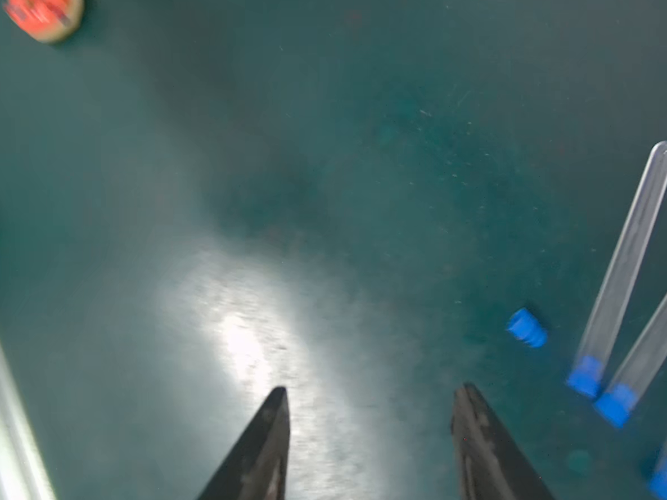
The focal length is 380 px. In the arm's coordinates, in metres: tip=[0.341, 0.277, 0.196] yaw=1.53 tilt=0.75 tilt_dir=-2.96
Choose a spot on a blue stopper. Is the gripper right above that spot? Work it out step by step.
Blue stopper: at (523, 325)
Where the gripper would land: (419, 344)
Gap right in the image ≈ 0.068 m
Gap up in the image ≈ 0.014 m
Image right, in the arm's axes = (cos(yaw), sin(yaw)) = (cos(1.53), sin(1.53)) = (0.041, 0.999)
Image up, in the arm's axes = (-sin(yaw), cos(yaw)) = (-0.999, 0.041)
Move = gap right × image right + gap up × image up = 0.068 × (0.041, 0.999) + 0.014 × (-0.999, 0.041) = (-0.011, 0.069) m
New position = tip + move = (0.341, 0.277) + (-0.011, 0.069) = (0.330, 0.346) m
Length of the move = √((-0.011)² + 0.069²) = 0.070 m
Lined up (within 0.02 m)? 0.070 ≥ 0.02, so no
